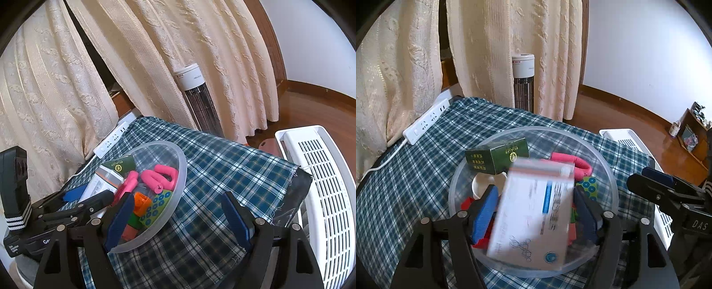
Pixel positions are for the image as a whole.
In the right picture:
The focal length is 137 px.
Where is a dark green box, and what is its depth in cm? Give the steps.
Pixel: (498, 156)
Edges: (495, 146), (500, 172)
Span in pixels = √((500 - 495)² + (172 - 146)²) = 26 px
Real span ≈ 3.1 cm
Distance = focal length × real span / span in pixels = 137 × 3.1 / 26 = 16.3 cm
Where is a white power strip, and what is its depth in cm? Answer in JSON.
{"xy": [427, 120], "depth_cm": 30.0}
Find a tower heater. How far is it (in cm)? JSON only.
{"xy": [523, 81], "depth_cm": 54.6}
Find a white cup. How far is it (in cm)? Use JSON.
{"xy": [480, 186], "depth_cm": 17.1}
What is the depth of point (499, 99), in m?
0.518
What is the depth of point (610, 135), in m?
0.480
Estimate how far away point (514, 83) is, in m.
0.539
